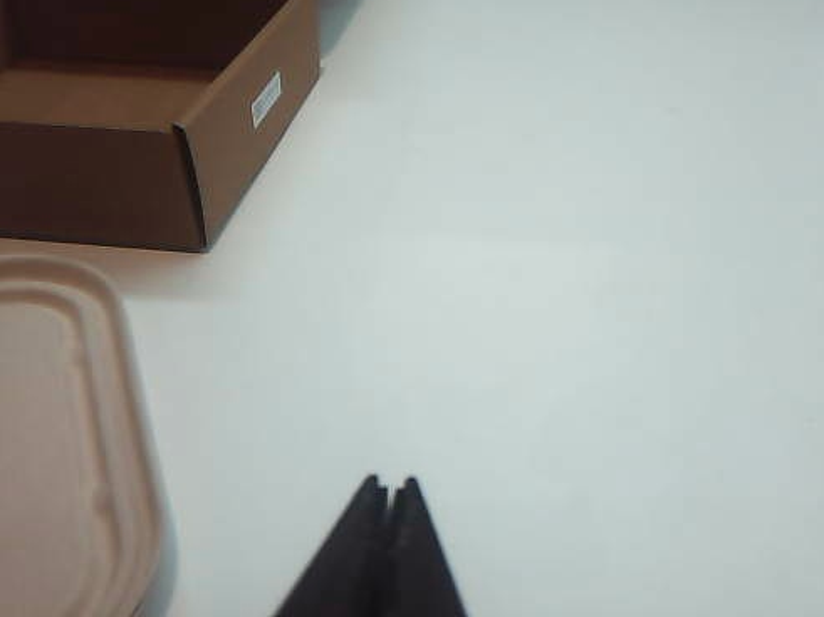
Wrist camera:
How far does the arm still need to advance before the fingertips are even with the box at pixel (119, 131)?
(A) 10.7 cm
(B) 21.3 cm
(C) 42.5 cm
B
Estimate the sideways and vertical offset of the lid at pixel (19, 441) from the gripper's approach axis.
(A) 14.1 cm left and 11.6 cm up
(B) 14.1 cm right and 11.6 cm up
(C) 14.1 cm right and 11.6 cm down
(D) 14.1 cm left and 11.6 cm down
D
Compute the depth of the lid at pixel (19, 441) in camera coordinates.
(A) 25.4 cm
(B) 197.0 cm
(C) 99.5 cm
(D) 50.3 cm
A
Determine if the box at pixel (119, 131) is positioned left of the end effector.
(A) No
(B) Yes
B
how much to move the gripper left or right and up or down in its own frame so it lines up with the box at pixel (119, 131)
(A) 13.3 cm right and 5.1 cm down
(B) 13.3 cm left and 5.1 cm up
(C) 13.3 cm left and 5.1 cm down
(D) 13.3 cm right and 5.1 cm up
C
